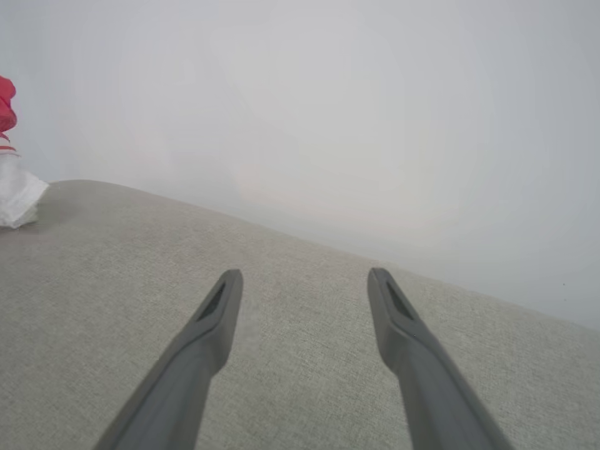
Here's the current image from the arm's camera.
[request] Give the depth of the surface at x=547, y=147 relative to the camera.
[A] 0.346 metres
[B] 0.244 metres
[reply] [A]
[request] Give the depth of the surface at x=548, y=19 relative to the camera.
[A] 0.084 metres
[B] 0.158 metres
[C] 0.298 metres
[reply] [C]
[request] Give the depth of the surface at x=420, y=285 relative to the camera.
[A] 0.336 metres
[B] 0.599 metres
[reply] [A]
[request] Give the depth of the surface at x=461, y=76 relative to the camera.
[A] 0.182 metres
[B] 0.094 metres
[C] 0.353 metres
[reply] [C]
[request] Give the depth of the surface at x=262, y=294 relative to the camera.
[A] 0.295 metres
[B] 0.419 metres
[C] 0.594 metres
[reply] [A]
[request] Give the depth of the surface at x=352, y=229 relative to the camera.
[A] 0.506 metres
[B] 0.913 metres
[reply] [A]
